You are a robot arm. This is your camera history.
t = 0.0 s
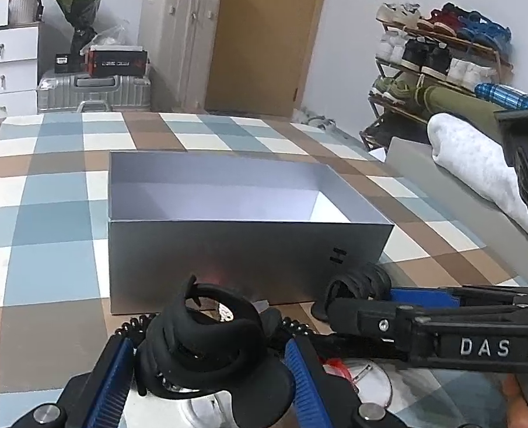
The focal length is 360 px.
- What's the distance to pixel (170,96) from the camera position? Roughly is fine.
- About 163 centimetres.
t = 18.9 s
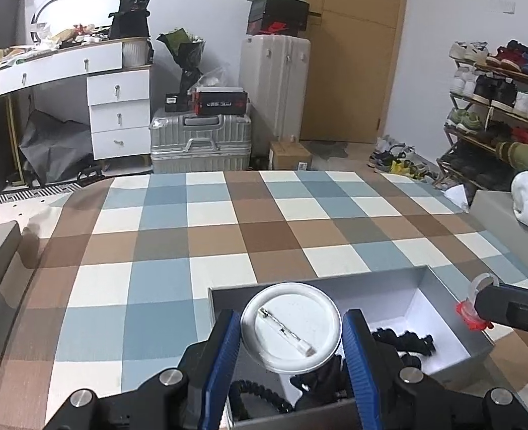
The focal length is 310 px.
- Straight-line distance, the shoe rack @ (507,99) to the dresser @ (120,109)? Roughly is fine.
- Around 189 centimetres.
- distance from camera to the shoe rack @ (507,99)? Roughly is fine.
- Roughly 102 centimetres.
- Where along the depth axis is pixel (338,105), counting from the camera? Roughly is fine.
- 220 centimetres, roughly.
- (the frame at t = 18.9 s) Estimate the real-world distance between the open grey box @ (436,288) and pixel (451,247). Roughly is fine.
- ~21 centimetres
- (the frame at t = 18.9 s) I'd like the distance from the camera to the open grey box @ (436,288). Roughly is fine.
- Depth: 22 centimetres.
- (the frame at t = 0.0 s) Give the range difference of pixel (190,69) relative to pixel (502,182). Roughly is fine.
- About 122 centimetres further away.
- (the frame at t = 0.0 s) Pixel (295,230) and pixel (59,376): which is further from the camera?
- Pixel (295,230), by depth.
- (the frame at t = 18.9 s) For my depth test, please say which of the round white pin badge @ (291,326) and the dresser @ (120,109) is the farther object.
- The dresser, I'd say.
